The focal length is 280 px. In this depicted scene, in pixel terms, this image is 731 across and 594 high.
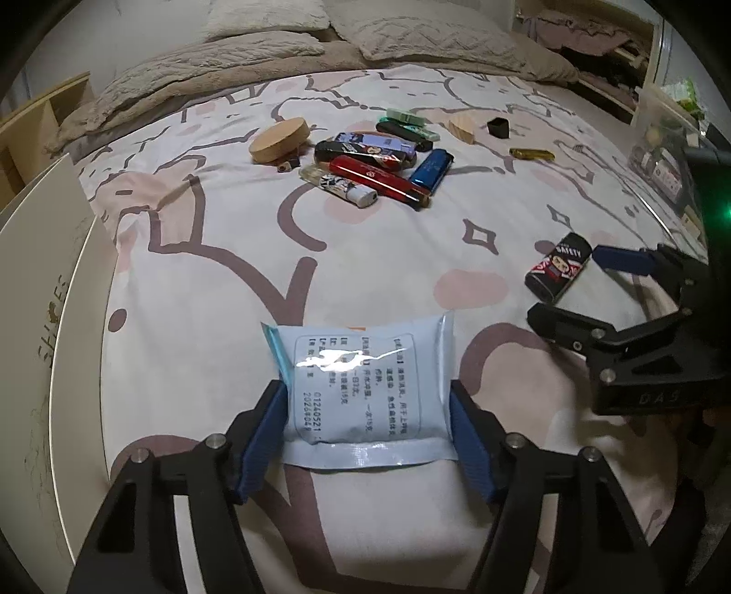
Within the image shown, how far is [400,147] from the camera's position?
215 mm

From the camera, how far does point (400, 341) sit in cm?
11.5

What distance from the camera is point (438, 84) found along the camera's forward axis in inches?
16.93

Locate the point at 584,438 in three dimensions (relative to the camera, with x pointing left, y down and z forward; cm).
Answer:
(-11.2, 6.3, 9.8)

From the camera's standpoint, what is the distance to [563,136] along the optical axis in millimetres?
326

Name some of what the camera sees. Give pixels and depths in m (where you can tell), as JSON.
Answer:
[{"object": "white box", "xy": [41, 293]}, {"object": "round wooden lid", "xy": [280, 140], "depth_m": 0.222}, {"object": "clear bin", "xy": [663, 133]}, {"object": "pale blue sachet", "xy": [361, 389], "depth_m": 0.107}]

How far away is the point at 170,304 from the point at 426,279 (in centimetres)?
16.0

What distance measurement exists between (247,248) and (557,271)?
202 mm

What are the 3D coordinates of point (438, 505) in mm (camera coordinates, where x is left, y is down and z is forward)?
(-31, 78, 92)

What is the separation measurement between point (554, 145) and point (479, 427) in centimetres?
44.6

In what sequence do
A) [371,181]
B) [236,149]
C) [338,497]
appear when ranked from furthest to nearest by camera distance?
[236,149] > [371,181] > [338,497]

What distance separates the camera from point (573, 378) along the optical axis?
116mm

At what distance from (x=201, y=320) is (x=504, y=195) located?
24.7 centimetres

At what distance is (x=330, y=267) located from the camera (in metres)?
0.160

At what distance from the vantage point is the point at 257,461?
0.247 ft

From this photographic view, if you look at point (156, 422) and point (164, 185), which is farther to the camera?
point (164, 185)

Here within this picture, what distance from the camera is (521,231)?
7.05 inches
